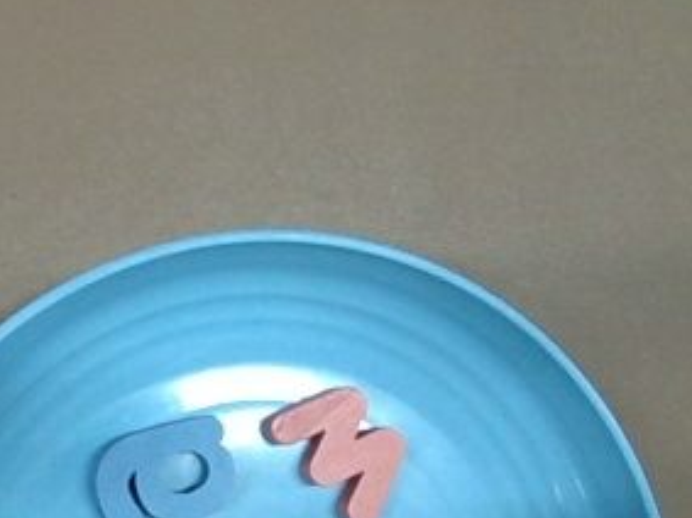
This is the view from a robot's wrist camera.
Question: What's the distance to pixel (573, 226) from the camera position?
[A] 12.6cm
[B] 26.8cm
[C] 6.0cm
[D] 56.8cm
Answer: B

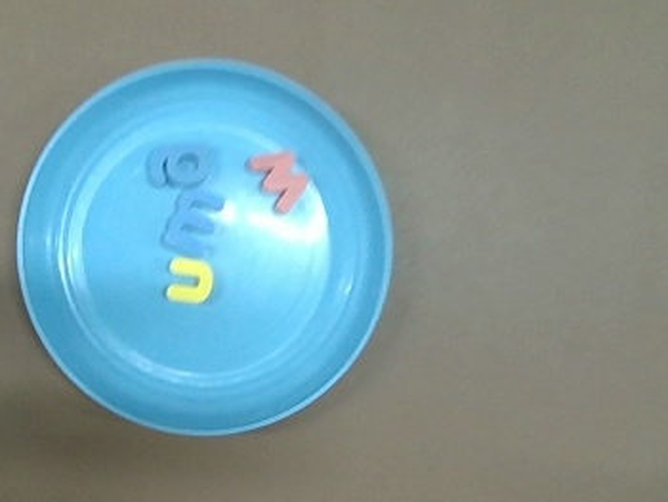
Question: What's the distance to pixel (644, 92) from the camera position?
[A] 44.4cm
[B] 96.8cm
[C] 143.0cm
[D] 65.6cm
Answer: A

